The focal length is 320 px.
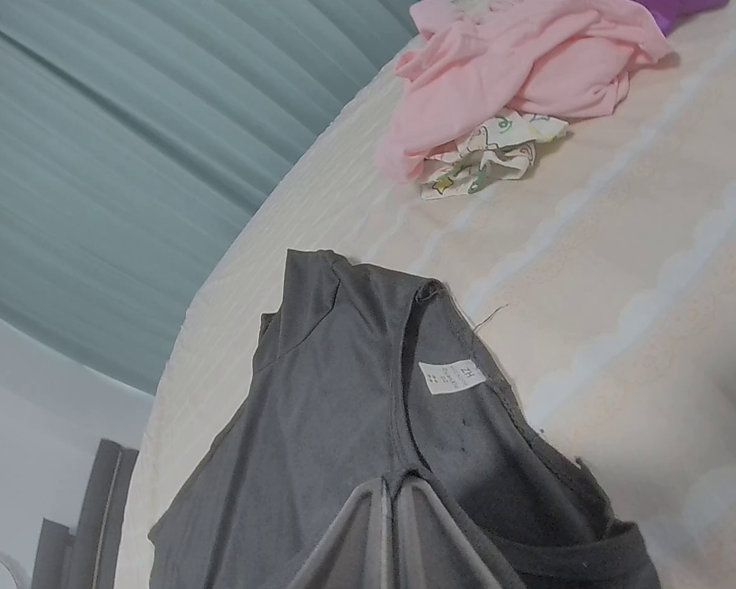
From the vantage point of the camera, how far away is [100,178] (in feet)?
4.212

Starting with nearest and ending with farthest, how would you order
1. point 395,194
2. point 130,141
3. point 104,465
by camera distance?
point 395,194
point 130,141
point 104,465

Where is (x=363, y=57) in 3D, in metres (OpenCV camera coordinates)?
(-0.031, -1.047, 1.247)

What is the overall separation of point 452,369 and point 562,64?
240 mm

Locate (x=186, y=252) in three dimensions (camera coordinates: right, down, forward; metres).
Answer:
(-0.988, -0.236, 1.627)

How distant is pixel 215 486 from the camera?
324 mm

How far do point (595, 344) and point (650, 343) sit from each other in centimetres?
2.6

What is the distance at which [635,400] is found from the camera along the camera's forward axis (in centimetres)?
10.3

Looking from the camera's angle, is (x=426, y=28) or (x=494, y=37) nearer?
(x=494, y=37)

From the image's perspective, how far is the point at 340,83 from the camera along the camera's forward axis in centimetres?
129.5

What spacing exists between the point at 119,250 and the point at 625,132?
81.40 inches

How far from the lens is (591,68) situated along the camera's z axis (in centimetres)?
18.0

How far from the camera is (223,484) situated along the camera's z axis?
309 millimetres

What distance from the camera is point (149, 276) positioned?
166.3 centimetres

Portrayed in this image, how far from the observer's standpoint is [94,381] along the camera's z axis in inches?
73.01

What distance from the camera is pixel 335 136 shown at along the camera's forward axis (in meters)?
0.880

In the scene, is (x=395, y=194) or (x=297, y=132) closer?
(x=395, y=194)

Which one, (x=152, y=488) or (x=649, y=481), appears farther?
(x=152, y=488)

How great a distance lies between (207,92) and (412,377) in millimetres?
1552

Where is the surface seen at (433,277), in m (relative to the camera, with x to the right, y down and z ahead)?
(0.049, -0.013, 0.235)

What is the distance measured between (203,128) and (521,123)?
1.508 m

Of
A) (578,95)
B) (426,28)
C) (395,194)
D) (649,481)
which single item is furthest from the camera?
(395,194)

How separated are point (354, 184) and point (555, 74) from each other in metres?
0.339
